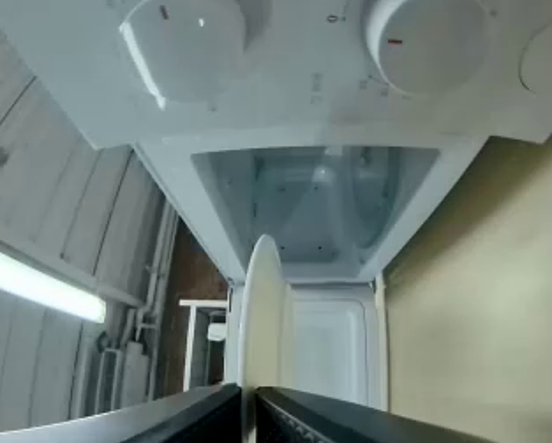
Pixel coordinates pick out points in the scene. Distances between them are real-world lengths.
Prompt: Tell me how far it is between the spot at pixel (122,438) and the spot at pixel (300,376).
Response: 0.41 m.

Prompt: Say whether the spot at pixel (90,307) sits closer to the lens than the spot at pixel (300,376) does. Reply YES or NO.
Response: NO.

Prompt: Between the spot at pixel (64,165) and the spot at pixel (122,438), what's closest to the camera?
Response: The spot at pixel (122,438).

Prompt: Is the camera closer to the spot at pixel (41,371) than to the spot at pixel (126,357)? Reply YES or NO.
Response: YES.

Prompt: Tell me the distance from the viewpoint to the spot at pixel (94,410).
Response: 1.70 m.

